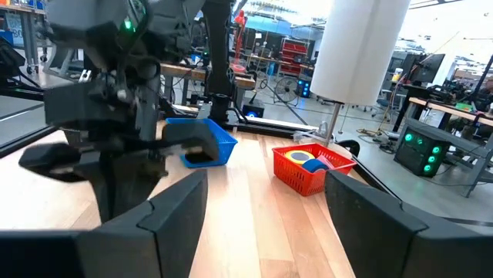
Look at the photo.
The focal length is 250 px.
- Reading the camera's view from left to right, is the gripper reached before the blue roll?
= yes
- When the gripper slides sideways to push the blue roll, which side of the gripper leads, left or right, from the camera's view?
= right
